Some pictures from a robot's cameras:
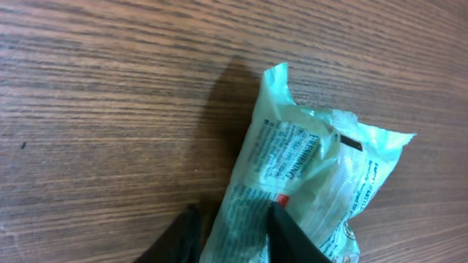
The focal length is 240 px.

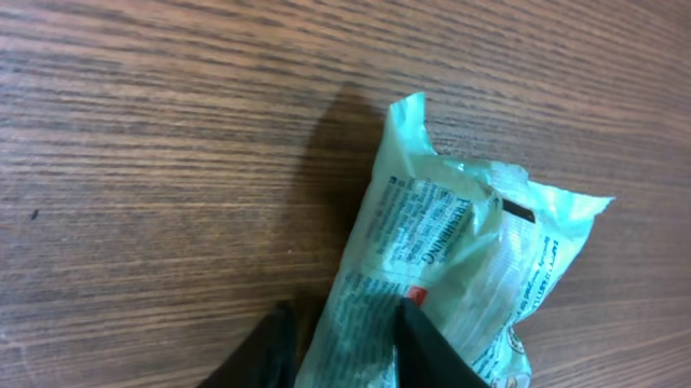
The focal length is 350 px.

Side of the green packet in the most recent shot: right.
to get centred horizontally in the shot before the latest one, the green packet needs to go left.
